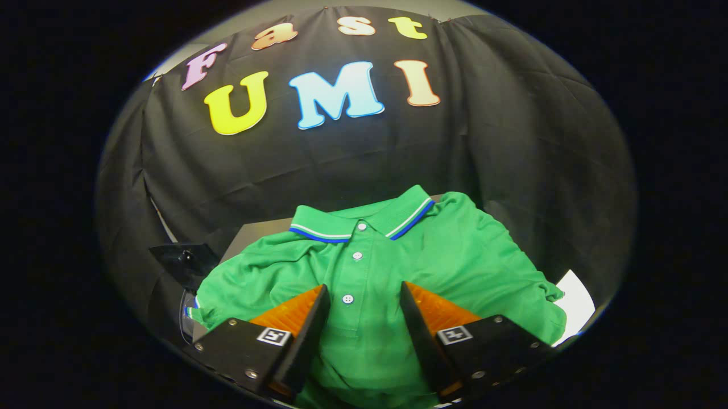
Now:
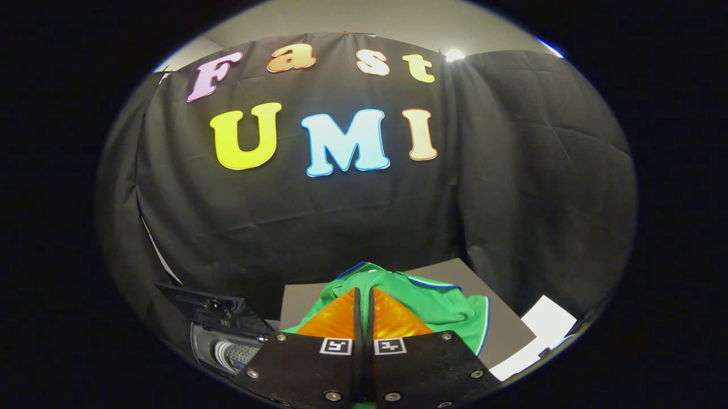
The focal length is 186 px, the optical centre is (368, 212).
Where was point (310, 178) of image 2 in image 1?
[303, 130]
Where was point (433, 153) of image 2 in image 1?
[435, 99]
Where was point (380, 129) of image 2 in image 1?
[370, 78]
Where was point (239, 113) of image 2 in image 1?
[229, 87]
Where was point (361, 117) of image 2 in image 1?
[348, 69]
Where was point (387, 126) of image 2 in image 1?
[377, 75]
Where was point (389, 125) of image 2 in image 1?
[380, 74]
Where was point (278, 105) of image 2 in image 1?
[265, 73]
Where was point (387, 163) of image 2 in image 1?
[381, 108]
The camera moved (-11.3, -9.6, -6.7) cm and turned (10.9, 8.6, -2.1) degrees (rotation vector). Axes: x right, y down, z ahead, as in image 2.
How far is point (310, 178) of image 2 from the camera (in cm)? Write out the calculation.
Match in image 1: (303, 130)
Lens distortion: too large to triangulate
Depth ≈ 73.2 cm
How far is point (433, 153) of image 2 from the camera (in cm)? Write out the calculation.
Match in image 1: (435, 99)
Lens distortion: too large to triangulate
Depth ≈ 82.1 cm
